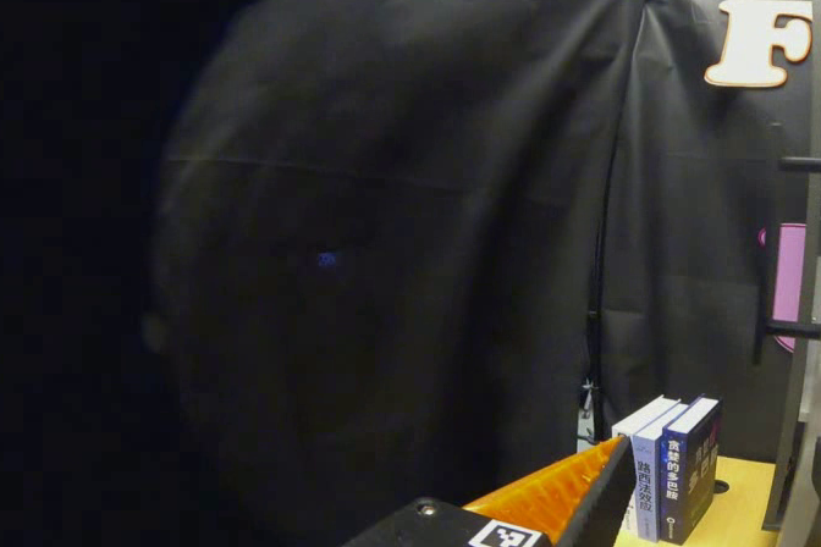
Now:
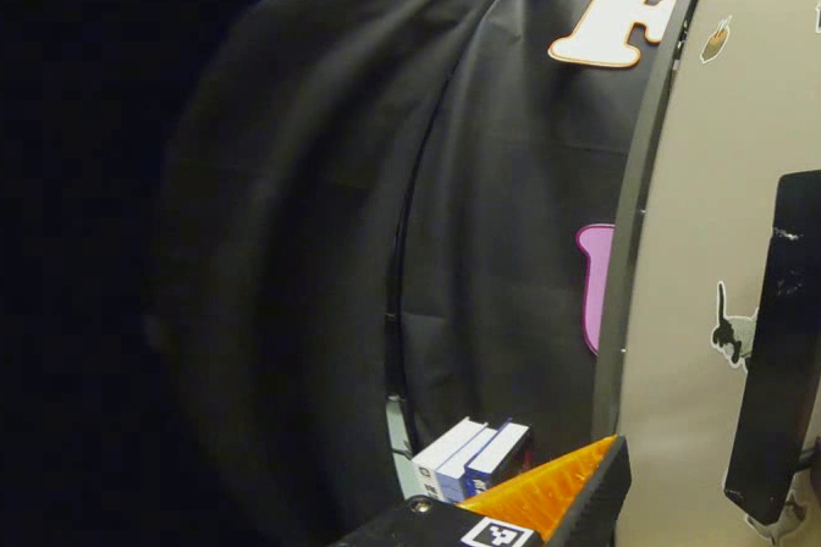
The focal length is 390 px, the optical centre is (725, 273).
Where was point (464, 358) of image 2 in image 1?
[657, 348]
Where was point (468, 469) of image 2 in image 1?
[666, 431]
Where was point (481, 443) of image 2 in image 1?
[677, 413]
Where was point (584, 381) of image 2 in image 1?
[769, 365]
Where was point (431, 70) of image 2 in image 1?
[602, 101]
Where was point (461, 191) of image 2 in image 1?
[650, 202]
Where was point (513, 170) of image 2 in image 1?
[696, 182]
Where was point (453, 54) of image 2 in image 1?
[619, 85]
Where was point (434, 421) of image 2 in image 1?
[622, 405]
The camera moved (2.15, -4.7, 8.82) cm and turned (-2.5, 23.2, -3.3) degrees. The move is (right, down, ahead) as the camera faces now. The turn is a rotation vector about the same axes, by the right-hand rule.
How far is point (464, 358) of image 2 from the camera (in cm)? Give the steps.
Match in image 1: (657, 348)
Lens distortion: too large to triangulate
Estimated depth ≈ 55.1 cm
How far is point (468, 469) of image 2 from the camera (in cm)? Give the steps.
Match in image 1: (666, 431)
Lens distortion: too large to triangulate
Estimated depth ≈ 32.3 cm
